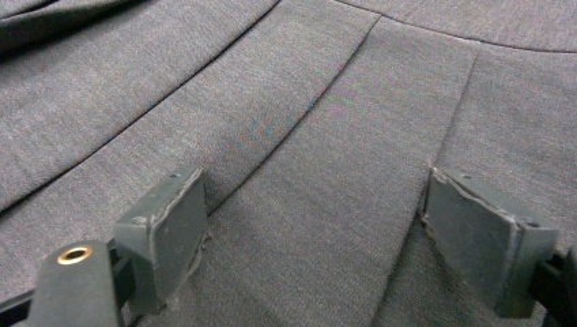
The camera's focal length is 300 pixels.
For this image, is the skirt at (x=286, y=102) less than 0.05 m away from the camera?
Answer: No.
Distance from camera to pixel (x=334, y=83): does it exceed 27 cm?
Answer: No.
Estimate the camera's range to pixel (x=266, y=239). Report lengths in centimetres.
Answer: Pixel (x=266, y=239) sits about 9.7 cm away.
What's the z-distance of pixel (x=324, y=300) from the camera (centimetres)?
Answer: About 8.7 cm from the camera.
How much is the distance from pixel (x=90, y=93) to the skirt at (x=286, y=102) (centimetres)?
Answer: Around 8.2 cm, point to point.
